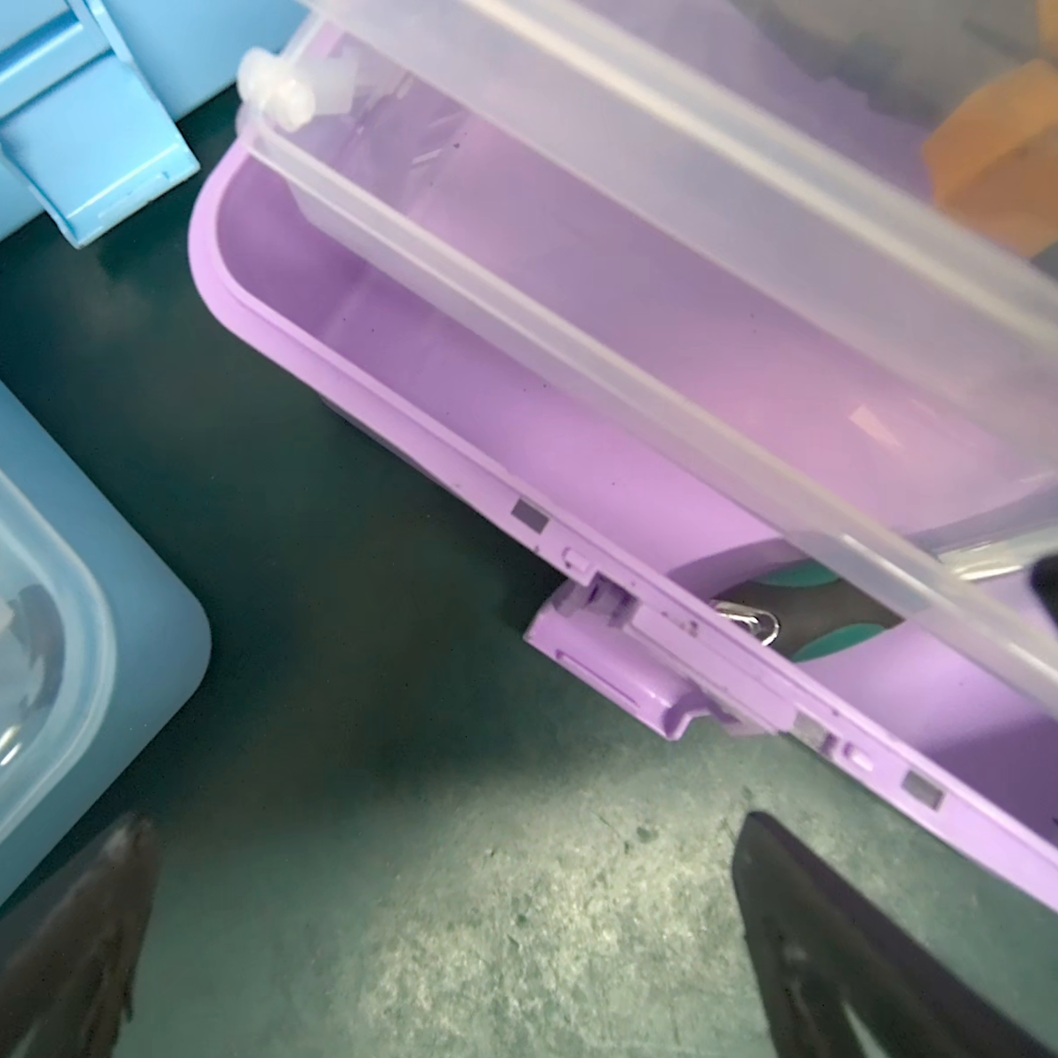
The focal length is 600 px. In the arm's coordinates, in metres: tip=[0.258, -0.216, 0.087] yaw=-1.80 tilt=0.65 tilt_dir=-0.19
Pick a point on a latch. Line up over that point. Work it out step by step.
Latch: pixel (614, 680)
Spot straight below the gripper: (454, 758)
Offset right in the image ≈ 0.044 m
Offset up in the image ≈ 0.022 m
Image right, in the arm's axes = (cos(yaw), sin(yaw)) = (cos(-1.80), sin(-1.80)) = (-0.227, -0.974)
Image up, in the arm's axes = (-sin(yaw), cos(yaw)) = (0.974, -0.227)
Move = offset right · image right + offset up · image up = 0.044 · (-0.227, -0.974) + 0.022 · (0.974, -0.227) = (0.011, -0.048) m
New position = tip + move = (0.258, -0.216) + (0.011, -0.048) = (0.269, -0.264) m
Length of the move = √(0.011² + (-0.048)²) = 0.049 m
Lined up before the move (within 0.02 m)? 0.049 ≥ 0.02, so no
